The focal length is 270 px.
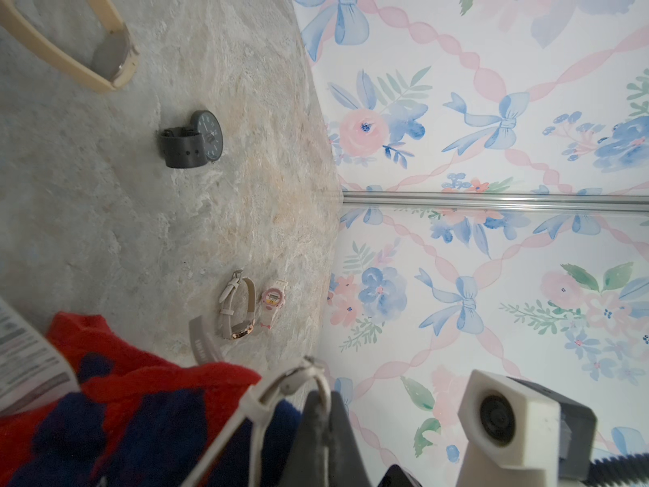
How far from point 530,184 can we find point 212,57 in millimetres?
777

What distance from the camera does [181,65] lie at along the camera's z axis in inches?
8.88

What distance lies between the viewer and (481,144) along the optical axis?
623 millimetres

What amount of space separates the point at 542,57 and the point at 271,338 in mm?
617

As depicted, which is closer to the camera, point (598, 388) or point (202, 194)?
point (202, 194)

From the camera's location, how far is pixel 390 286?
0.752 meters

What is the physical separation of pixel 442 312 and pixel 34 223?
743mm

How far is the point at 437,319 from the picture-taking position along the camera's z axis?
696mm

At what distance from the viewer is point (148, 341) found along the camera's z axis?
0.689 ft

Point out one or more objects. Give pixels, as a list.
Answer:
- cream-strapped watch [238,311]

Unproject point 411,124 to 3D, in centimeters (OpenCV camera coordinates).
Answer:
(19.1, -24.5, 60.6)

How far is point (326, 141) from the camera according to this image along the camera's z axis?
616 millimetres

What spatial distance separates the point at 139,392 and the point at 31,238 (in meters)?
0.103

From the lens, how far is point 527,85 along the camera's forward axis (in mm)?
495

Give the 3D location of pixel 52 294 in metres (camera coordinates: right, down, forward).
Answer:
(-0.150, 0.026, 0.150)

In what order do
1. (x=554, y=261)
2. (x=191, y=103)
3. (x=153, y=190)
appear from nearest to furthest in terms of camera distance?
1. (x=153, y=190)
2. (x=191, y=103)
3. (x=554, y=261)

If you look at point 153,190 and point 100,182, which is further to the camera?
point 153,190

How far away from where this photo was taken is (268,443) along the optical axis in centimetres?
8.5
